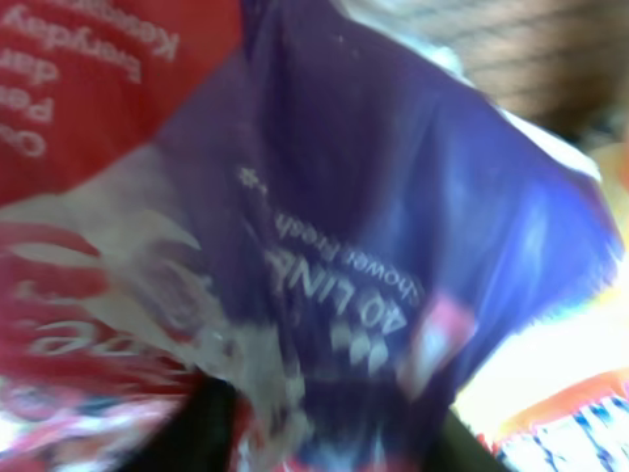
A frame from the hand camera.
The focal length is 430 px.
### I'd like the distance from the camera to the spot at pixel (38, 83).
85 mm

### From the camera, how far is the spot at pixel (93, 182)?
89 mm

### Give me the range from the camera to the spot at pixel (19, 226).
88 mm

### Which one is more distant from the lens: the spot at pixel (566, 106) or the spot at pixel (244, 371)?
the spot at pixel (566, 106)

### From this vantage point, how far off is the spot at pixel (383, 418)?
72 mm

